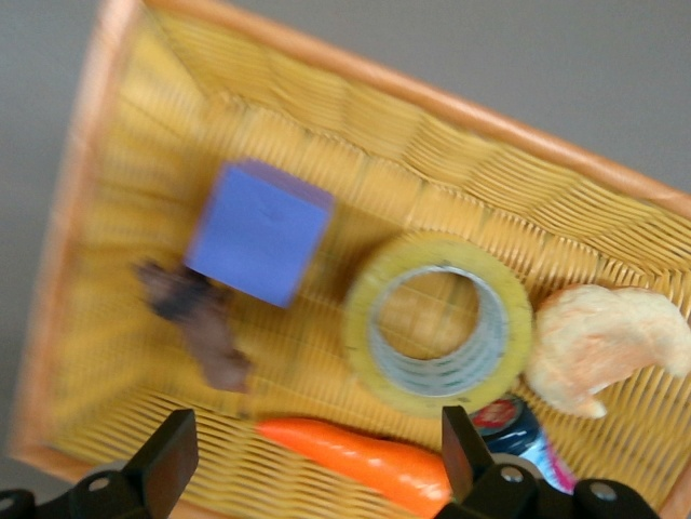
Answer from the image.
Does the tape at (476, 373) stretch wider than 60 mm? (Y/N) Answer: Y
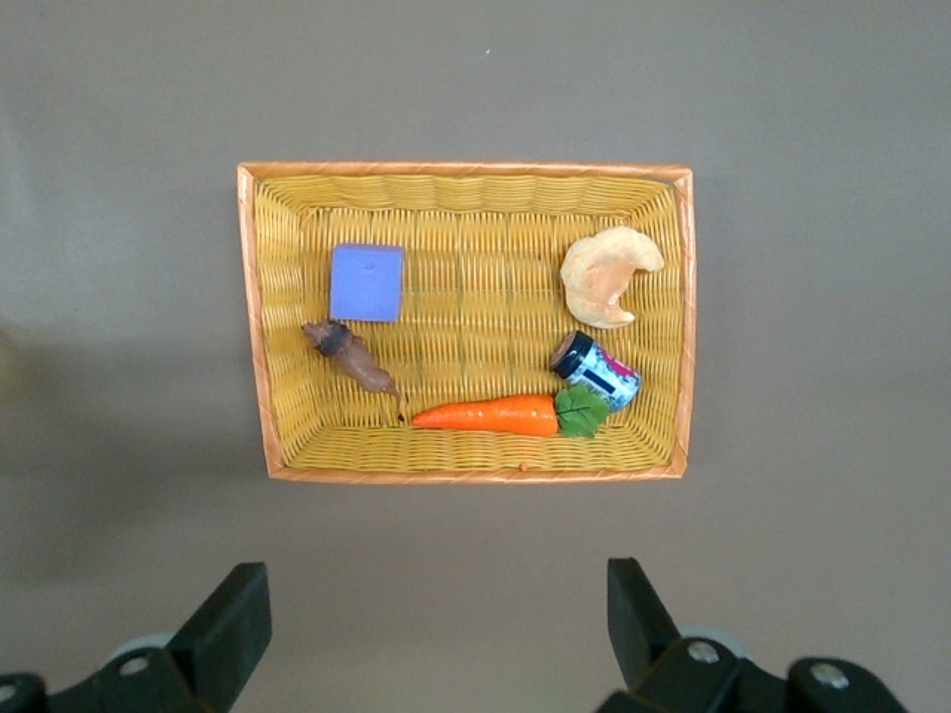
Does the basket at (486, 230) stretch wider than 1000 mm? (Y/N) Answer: N
